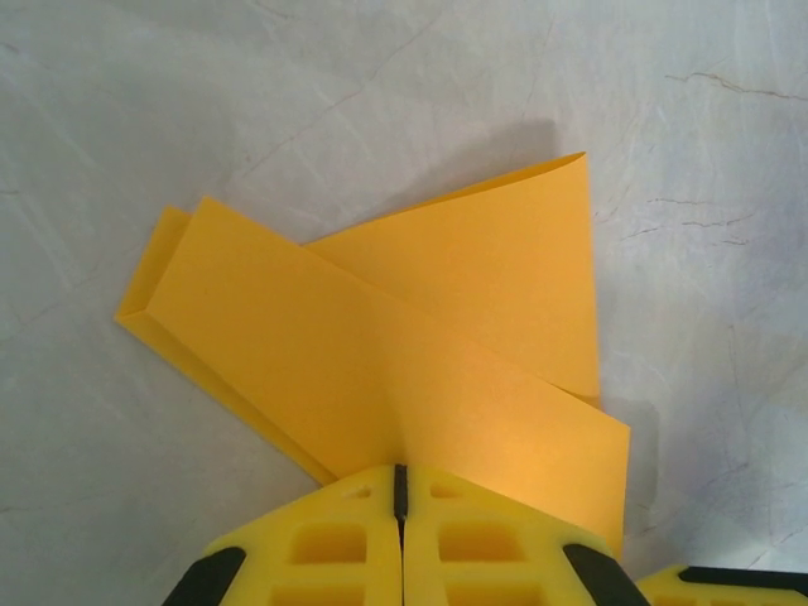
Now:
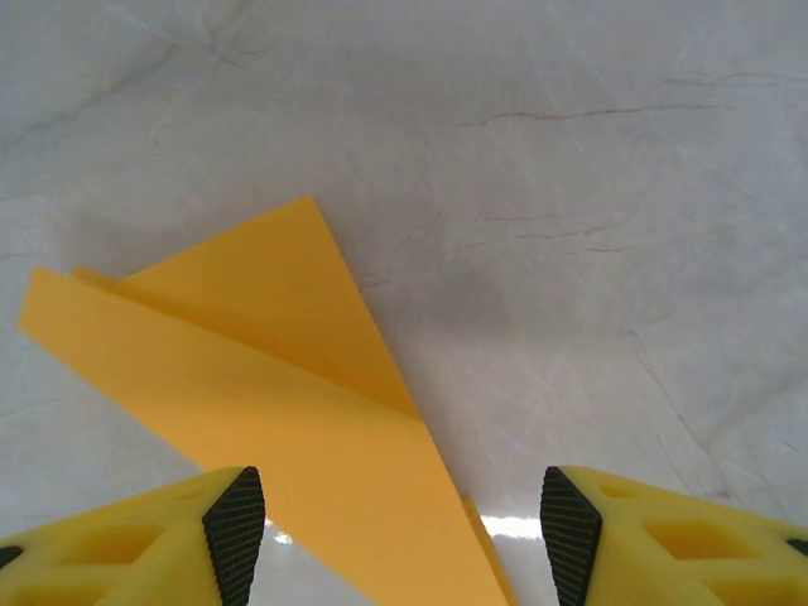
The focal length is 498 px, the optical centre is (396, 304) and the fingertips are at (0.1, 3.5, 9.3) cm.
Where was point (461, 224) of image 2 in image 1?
[643, 202]
